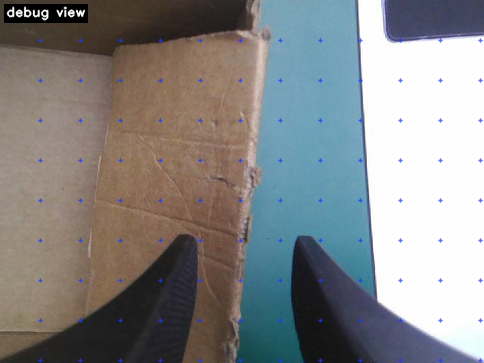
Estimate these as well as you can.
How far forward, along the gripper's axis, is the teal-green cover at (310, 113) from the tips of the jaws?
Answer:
14.2 cm
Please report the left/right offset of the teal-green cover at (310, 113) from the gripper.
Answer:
right by 4.4 cm
